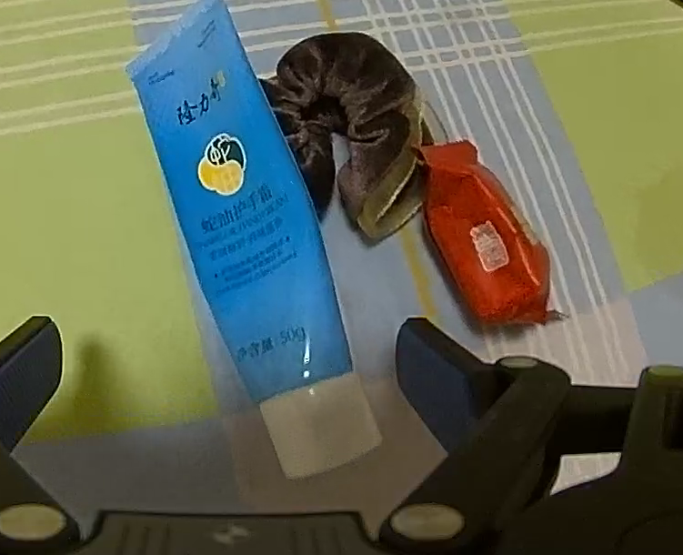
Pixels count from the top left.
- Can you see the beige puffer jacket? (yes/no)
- No.
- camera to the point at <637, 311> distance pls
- 9.1 inches.
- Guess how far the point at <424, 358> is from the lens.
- 5.2 inches.
